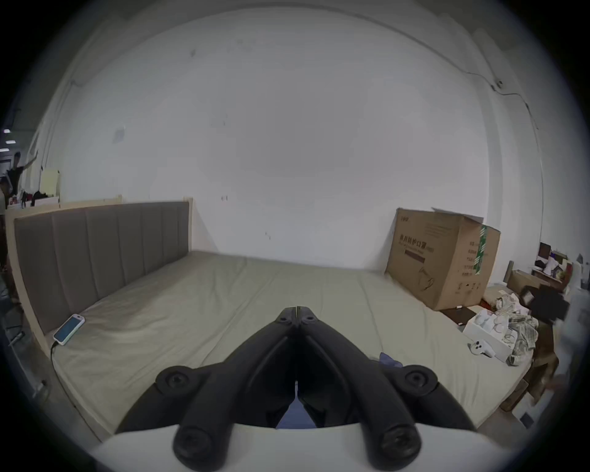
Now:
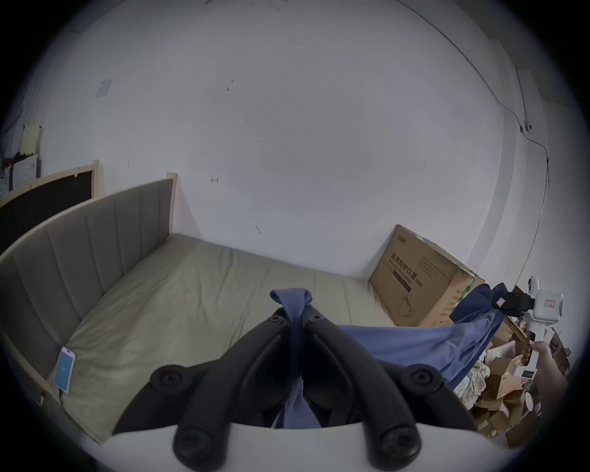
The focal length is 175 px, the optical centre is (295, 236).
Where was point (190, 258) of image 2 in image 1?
[207, 264]
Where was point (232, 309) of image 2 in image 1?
[243, 294]
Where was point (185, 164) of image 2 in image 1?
[198, 189]
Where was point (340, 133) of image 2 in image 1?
[321, 138]
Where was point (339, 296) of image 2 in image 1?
[354, 283]
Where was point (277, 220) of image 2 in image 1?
[283, 223]
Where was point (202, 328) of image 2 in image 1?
[212, 306]
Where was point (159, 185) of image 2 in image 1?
[176, 204]
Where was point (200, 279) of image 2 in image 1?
[215, 276]
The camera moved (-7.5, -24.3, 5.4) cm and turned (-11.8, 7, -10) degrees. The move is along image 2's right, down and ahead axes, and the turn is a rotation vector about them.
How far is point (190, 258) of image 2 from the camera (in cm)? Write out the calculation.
Match in image 1: (207, 264)
Lens distortion: too large to triangulate
Depth by eye ≈ 82.4 cm
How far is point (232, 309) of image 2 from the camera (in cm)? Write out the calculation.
Match in image 1: (243, 294)
Lens distortion: too large to triangulate
Depth by eye ≈ 64.3 cm
